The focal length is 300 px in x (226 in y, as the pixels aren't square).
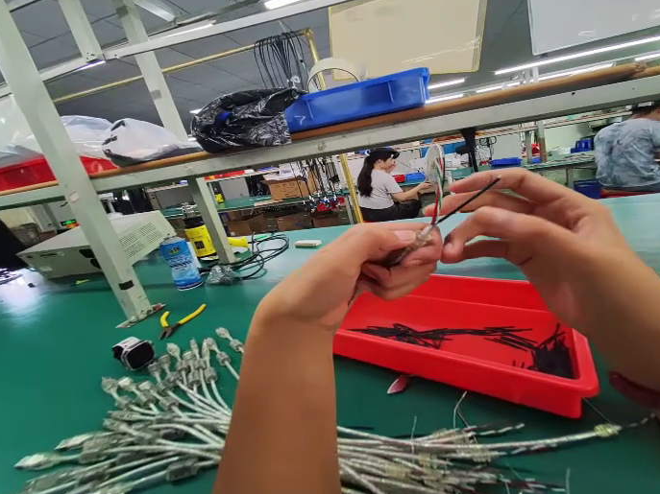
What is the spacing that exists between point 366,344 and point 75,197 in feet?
2.307

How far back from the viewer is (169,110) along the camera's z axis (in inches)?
35.11

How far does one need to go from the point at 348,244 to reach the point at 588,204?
5.01 inches

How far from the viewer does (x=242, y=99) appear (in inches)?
18.48

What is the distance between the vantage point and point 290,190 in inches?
147.25

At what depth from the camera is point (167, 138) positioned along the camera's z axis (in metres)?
0.598

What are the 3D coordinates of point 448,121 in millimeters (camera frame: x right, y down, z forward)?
(184, -260, 425)

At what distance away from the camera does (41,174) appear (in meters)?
0.726

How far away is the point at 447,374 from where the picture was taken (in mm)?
355

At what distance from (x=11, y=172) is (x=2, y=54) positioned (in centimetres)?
37.8

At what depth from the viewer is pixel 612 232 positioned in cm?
14.2

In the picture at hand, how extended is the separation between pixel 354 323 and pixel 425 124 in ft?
1.486

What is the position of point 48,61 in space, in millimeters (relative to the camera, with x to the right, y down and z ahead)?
(-2503, -2190, 2434)

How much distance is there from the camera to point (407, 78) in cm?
38.3

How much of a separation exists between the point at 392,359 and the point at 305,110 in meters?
0.477

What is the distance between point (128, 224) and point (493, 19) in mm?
3404

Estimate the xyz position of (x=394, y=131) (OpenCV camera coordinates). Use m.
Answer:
(0.104, -0.245, 0.445)

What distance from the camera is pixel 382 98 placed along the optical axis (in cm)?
40.5
